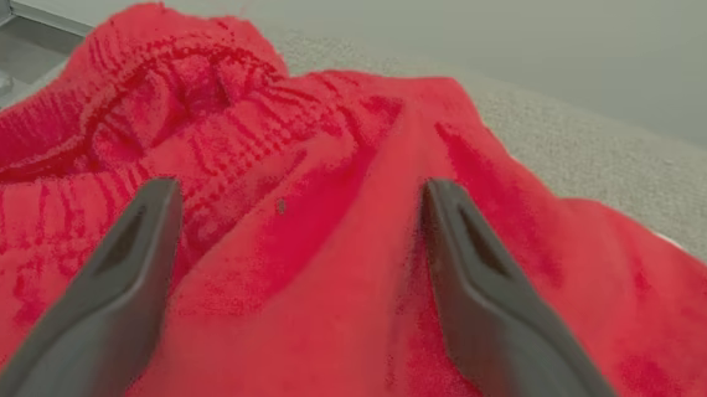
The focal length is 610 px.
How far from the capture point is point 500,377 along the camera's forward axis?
0.079 metres

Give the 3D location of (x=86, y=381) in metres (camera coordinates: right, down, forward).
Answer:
(-0.031, 0.021, 0.069)

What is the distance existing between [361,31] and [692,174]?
0.405 meters

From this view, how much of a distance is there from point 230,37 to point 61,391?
0.091m

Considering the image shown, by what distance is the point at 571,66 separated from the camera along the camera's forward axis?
60.1 cm

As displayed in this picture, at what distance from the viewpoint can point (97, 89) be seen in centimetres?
13.3

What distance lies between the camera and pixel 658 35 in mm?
559

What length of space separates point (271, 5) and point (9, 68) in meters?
0.366

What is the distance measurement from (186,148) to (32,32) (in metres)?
0.789

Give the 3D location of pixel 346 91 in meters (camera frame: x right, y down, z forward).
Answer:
(-0.002, -0.024, 0.134)

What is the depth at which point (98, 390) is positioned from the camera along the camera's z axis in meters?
0.070

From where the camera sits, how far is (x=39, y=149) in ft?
0.468

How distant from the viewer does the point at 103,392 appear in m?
0.072

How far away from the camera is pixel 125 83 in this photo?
13.0cm

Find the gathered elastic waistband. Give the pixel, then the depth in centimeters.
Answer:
(159, 101), 13.0 centimeters
